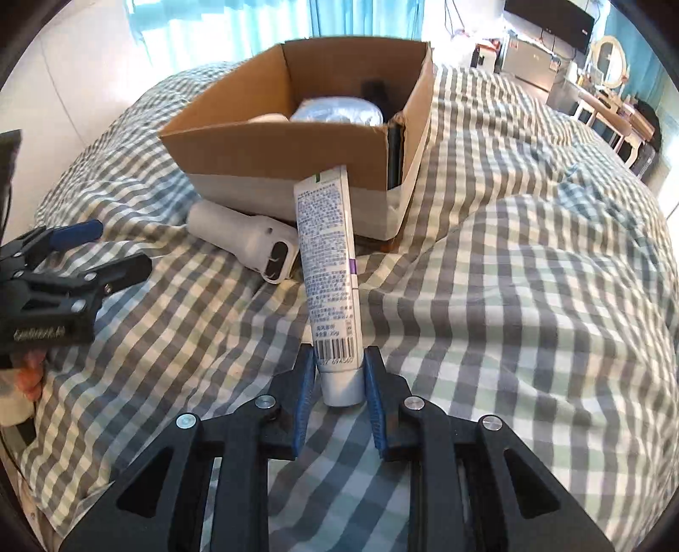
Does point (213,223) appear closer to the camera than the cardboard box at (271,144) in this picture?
no
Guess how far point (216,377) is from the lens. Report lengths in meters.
0.156 m
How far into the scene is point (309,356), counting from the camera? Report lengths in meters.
0.102 m
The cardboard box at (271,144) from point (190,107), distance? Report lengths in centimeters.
12.1 cm
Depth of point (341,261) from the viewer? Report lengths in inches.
4.4 in
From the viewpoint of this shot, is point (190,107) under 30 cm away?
yes
